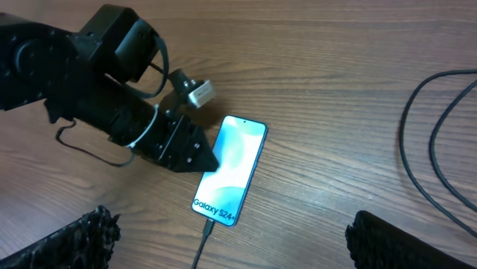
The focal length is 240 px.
1. lateral offset of the phone from the gripper fingers?
The lateral move that lines the hand up with the phone is 0.7 inches left.
2. How far is the phone beyond where the jaws currently end, along the gripper axis?
The forward offset of the phone from the gripper's fingertips along the gripper's pointing direction is 8.8 inches.
